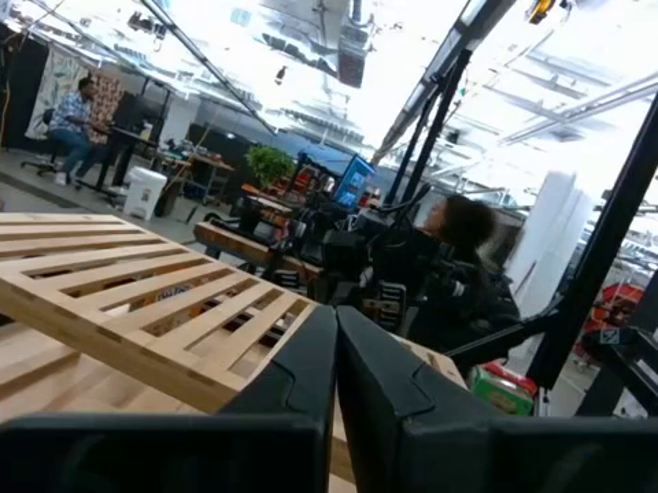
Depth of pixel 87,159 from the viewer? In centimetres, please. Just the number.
482.4
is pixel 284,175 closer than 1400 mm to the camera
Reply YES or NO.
NO
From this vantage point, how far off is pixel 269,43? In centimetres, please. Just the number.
461.9
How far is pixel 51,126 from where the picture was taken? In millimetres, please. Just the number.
4608
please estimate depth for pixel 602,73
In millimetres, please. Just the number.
3657
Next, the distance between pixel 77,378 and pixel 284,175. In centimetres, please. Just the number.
191.2
